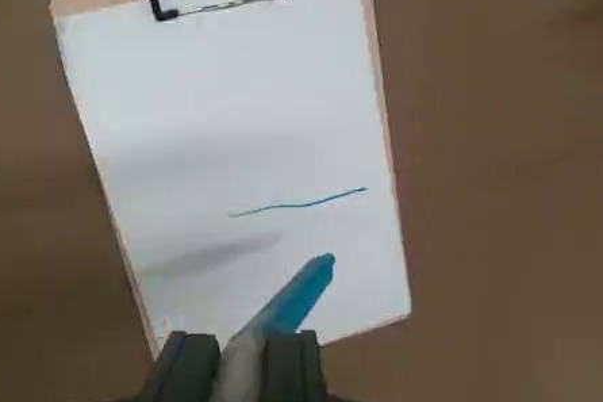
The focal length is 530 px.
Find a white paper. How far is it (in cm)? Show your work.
Location: (218, 133)
Edges: (101, 178), (388, 136)
Size in pixels = sqrt((388 - 101)**2 + (178 - 136)**2) = 290 px
Physical size ~ 22.1 cm
Distance = focal length * physical size / size in pixels = 530 * 22.1 / 290 = 40.4 cm
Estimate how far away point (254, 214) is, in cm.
40.4
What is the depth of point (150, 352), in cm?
41.2
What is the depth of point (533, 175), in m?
0.462
